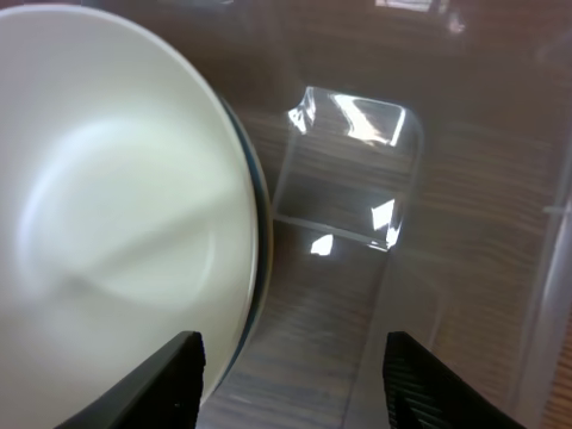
point column 530, row 66 camera depth (cm)	20.2
point column 348, row 255 observed depth (cm)	21.4
camera-to-point column 88, row 267 distance (cm)	18.9
less depth (point column 80, row 234 vs point column 35, row 30)	point column 35, row 30
point column 194, row 187 distance from viewpoint (cm)	17.8
point column 479, row 267 camera depth (cm)	20.3
est. distance point column 88, row 267 to point column 530, row 66 (cm)	25.0
